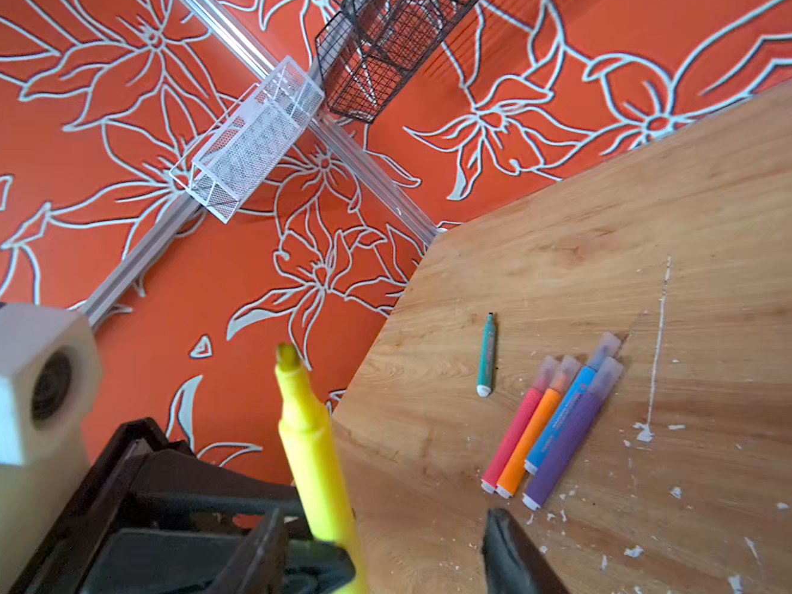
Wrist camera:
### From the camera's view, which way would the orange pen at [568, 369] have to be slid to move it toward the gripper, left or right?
left

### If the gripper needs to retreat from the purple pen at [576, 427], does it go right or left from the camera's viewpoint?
left

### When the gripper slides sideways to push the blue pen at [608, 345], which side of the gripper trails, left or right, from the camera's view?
left

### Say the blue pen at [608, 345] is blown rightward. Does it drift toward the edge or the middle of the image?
the edge

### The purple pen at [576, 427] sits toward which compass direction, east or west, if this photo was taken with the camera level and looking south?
west

